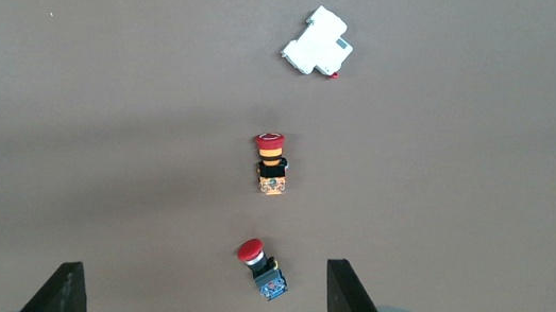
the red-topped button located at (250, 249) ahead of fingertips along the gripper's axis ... 0.38 meters.
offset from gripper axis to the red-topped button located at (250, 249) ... Right by 0.04 meters, then down by 0.16 meters.
